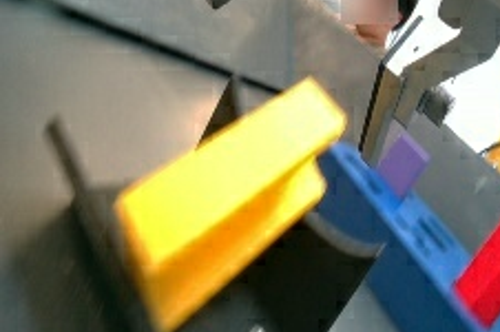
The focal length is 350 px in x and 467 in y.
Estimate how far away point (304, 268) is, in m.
0.190
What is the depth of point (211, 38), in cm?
46.6
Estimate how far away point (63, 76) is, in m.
0.241
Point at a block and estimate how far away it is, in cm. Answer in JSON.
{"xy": [189, 226], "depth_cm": 12.4}
